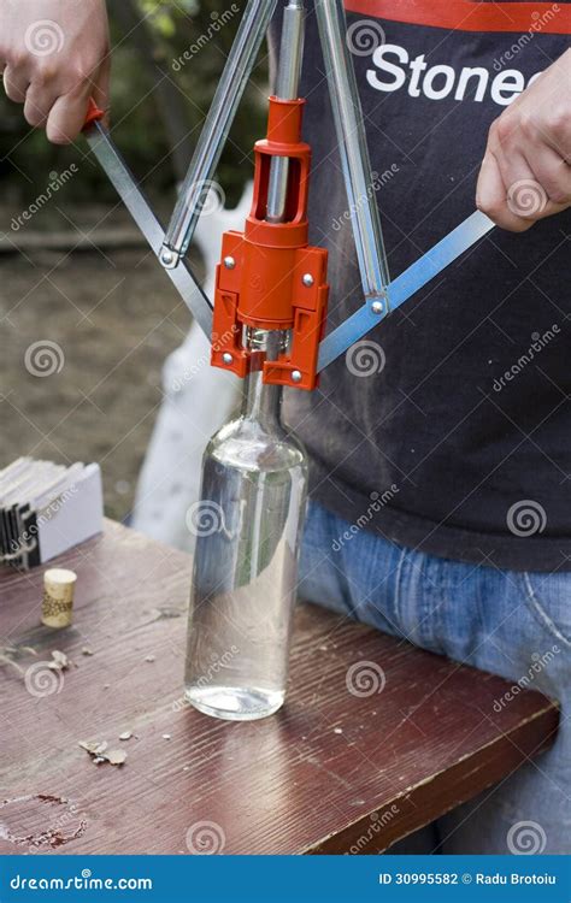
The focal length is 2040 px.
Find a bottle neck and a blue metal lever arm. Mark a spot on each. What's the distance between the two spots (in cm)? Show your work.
Bottle neck: at (260, 391), depth ≈ 144.2 cm
Blue metal lever arm: at (406, 285), depth ≈ 138.9 cm
Offset across the image ≈ 12.2 cm
Depth offset = 144.2 − 138.9 = 5.3 cm
Distance = √(offset across the image² + depth offset²) = √(12.2² + 5.3²) = 13.3 cm
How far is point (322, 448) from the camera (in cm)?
160.1
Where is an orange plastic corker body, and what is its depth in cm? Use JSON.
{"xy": [274, 266], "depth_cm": 137.8}
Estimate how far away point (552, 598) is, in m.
1.499
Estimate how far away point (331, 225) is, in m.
1.539
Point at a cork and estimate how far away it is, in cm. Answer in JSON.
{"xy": [58, 597], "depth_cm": 158.5}
